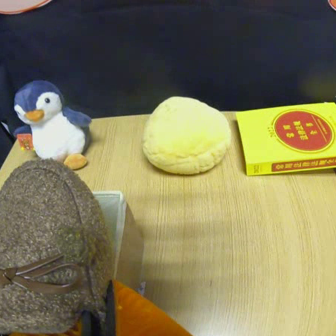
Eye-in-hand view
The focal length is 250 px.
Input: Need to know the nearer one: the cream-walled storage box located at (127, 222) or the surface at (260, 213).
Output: cream-walled storage box located at (127, 222)
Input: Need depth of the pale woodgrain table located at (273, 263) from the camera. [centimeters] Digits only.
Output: 36.2
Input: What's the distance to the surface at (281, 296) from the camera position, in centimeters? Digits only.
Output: 32.0
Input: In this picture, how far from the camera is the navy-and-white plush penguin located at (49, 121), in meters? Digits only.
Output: 0.446
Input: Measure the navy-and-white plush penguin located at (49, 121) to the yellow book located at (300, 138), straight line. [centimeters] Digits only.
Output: 51.6
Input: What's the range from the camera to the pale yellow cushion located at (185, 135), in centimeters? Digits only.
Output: 42.3
